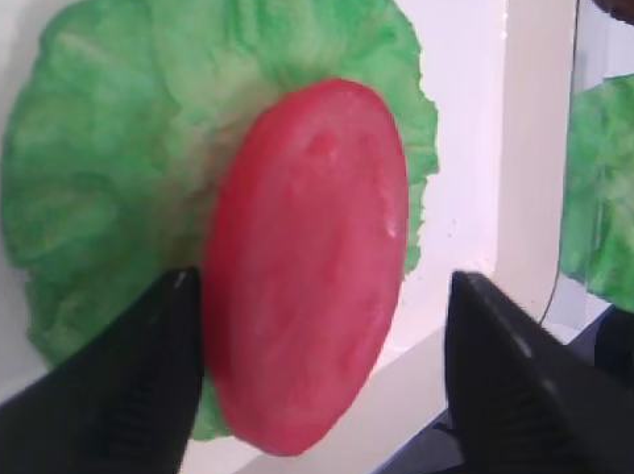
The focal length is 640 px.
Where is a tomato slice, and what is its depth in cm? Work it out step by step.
Pixel: (310, 257)
Opposite edges: (287, 455), (319, 81)
Span in the image = sqrt((319 - 287)**2 + (455 - 81)**2) = 375 px
Physical span ~ 7.8 cm
Depth = focal length * physical span / span in the image = 640 * 7.8 / 375 = 13.3 cm
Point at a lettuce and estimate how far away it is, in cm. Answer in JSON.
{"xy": [164, 112], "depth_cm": 12.9}
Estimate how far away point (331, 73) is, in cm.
16.0
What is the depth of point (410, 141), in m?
0.183
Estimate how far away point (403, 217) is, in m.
0.154
